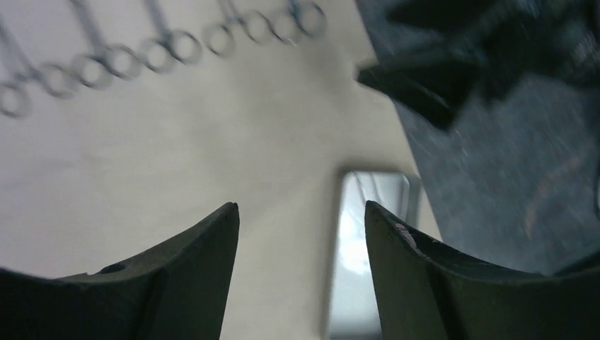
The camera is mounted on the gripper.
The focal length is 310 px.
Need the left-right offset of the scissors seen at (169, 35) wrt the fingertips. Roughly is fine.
From here, 5 in left.

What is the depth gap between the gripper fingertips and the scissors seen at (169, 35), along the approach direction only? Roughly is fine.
About 8 in along the axis.

